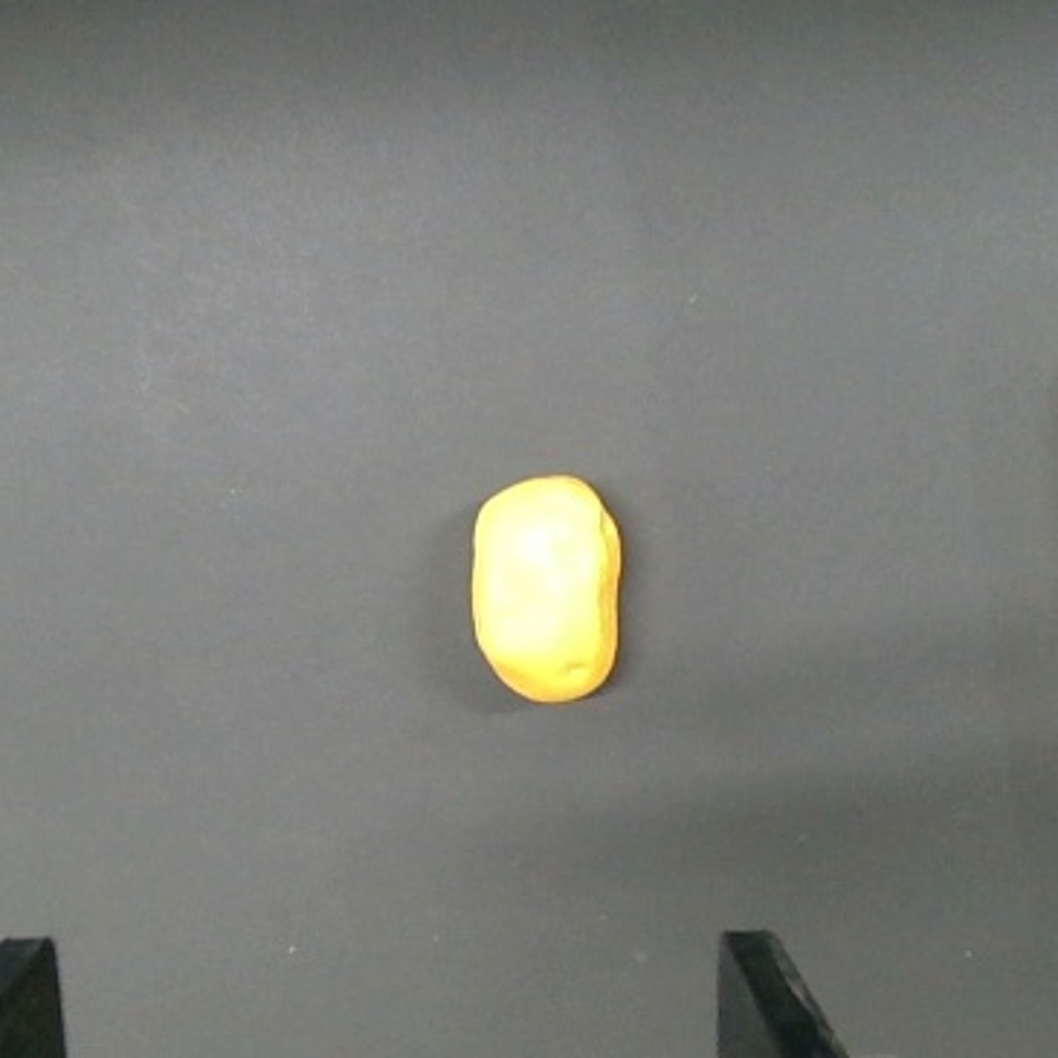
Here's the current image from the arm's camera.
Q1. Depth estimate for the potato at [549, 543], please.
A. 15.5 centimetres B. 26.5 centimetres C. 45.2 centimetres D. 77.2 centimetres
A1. C. 45.2 centimetres

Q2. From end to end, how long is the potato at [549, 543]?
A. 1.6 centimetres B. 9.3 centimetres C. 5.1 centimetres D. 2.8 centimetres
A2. B. 9.3 centimetres

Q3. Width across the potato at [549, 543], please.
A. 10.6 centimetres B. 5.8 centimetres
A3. B. 5.8 centimetres

